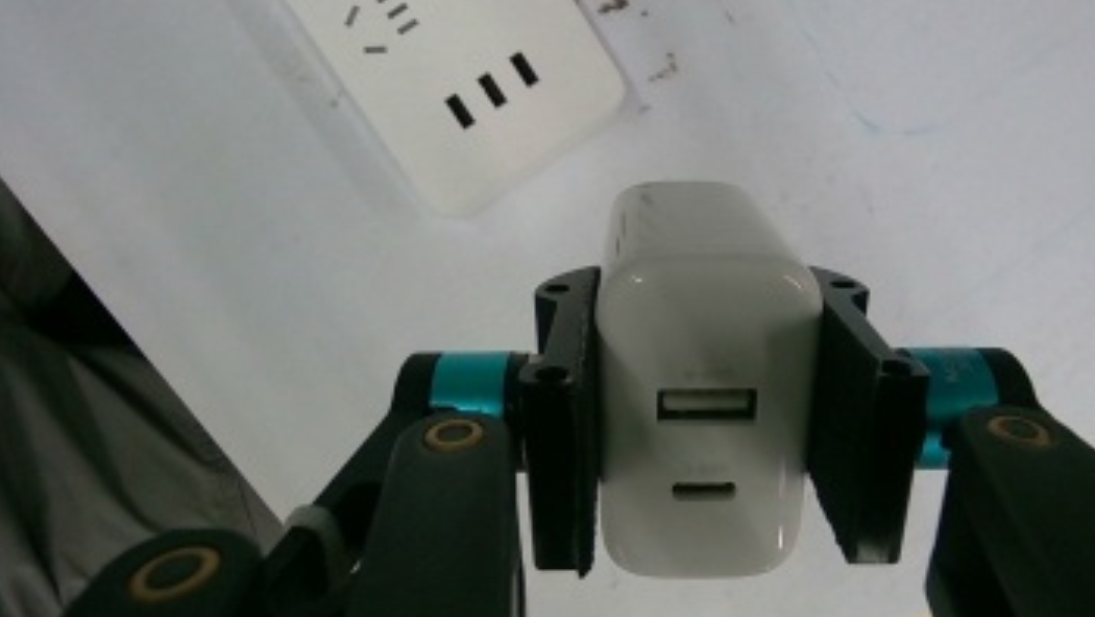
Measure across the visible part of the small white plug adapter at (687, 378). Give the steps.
Actual size: about 2.9 cm
Edges: (602, 378), (811, 378)
Size in the image = 811 - 602 = 209 px
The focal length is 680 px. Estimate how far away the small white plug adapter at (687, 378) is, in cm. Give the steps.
Depth = focal length * actual size / size in the image = 680 * 2.9 / 209 = 9.4 cm
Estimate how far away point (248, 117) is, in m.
0.262
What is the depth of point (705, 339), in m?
0.093
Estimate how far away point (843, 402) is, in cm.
8.9
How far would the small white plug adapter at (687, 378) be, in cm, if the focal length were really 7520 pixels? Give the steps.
Depth = focal length * actual size / size in the image = 7520 * 2.9 / 209 = 104.3 cm
